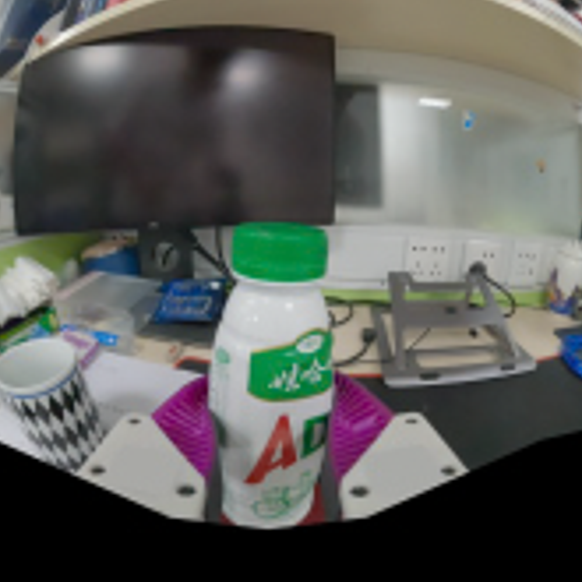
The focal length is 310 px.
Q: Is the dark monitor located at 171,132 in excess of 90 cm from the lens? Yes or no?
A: No.
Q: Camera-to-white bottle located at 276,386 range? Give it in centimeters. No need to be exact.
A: About 10 cm.
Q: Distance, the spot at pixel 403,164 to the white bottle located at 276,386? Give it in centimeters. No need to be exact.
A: About 52 cm.
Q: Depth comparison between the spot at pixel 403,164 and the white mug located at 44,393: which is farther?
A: The spot at pixel 403,164.
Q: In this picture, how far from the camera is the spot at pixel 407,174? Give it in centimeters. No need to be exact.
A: About 51 cm.
